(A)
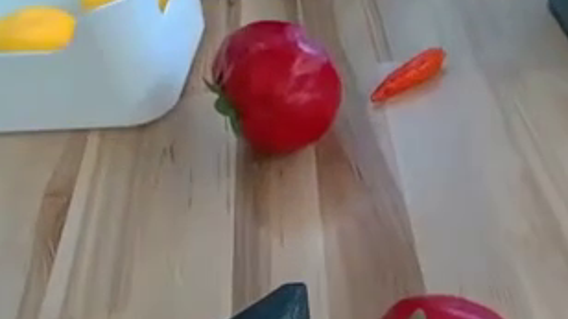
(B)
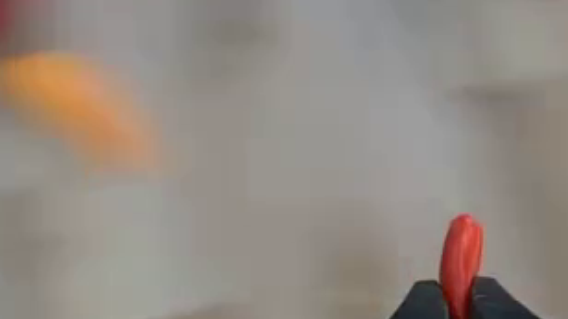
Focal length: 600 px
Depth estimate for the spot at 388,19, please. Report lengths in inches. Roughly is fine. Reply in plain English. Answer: About 9 inches from the camera.
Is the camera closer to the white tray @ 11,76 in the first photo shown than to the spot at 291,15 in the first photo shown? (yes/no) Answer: Yes
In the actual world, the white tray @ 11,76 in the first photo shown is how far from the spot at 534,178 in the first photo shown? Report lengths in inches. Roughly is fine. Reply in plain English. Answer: 11 inches or so.
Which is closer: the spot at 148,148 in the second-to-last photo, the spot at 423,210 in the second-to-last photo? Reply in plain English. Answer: The closer one is the spot at 423,210 in the second-to-last photo.
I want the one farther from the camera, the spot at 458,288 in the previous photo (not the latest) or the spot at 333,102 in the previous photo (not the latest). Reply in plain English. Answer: The spot at 333,102 in the previous photo (not the latest) is the farther one.
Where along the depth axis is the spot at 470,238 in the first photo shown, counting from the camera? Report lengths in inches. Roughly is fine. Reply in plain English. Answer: It's about 11 inches away.
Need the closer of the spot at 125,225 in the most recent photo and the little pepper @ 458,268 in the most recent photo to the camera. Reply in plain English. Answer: The little pepper @ 458,268 in the most recent photo sits closer.
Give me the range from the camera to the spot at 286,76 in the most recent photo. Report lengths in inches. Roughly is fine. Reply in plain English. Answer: It's 9 inches away.
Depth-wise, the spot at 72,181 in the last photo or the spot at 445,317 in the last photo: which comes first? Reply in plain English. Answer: The spot at 445,317 in the last photo.
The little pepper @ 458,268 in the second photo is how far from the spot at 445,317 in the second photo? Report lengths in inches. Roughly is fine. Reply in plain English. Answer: Just about 1 inch.
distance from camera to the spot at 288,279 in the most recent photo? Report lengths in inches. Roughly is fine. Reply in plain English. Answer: Looks like 8 inches.
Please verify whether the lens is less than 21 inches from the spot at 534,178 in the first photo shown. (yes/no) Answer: Yes
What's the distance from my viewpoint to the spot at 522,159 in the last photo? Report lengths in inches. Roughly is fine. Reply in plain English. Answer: 8 inches from the camera.
